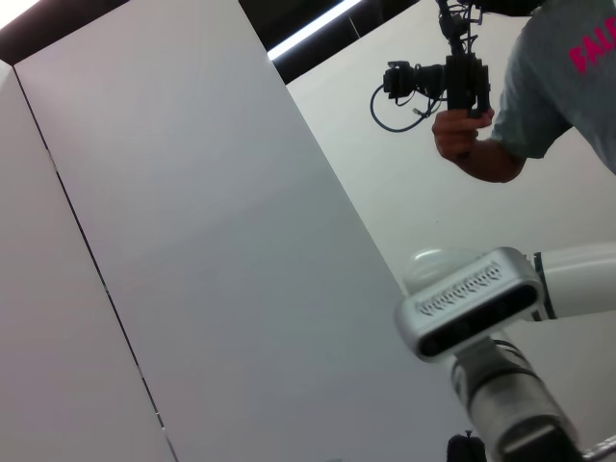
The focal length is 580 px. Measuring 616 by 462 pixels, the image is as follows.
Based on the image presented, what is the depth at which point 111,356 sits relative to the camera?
0.87 metres

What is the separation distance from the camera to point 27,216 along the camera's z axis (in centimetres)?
86.9

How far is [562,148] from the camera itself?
6.177ft

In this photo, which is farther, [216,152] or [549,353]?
[549,353]

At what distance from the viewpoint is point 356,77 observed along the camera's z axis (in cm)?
210.4

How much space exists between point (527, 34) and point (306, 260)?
473 mm

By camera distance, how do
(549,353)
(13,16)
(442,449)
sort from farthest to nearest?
1. (13,16)
2. (549,353)
3. (442,449)

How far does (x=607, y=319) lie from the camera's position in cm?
173.8

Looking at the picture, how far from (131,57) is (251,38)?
8.18 inches

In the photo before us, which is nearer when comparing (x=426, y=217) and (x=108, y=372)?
(x=108, y=372)

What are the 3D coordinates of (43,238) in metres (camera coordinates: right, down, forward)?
(-0.380, 0.007, 0.873)

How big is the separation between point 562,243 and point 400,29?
3.064ft

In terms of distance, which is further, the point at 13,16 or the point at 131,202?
the point at 13,16

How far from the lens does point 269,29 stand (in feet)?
11.39

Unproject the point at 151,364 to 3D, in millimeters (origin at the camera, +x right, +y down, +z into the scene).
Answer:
(-229, 200, 900)

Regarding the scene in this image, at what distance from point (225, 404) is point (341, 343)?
0.639 ft

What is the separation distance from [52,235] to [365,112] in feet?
4.53

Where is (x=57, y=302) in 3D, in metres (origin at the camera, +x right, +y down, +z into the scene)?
(-0.343, 0.097, 0.831)

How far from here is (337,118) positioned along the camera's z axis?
6.818ft

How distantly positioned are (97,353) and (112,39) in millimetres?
526

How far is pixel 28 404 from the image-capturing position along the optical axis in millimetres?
704

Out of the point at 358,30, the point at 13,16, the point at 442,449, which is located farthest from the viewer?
the point at 358,30

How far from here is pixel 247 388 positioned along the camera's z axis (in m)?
0.87
